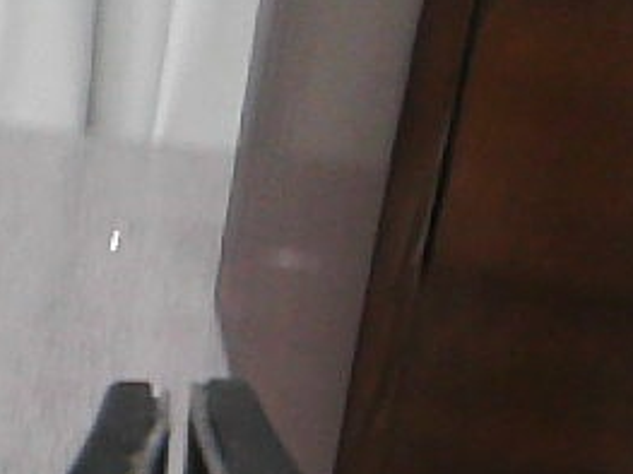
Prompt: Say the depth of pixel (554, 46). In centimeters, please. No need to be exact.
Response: 28 cm

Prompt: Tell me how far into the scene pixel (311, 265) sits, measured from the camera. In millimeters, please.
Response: 354 mm

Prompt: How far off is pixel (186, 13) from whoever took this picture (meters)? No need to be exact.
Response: 0.77 m

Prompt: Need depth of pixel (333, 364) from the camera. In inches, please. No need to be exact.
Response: 12 in

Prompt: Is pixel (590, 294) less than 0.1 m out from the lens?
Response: nope

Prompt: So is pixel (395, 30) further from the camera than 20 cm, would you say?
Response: yep

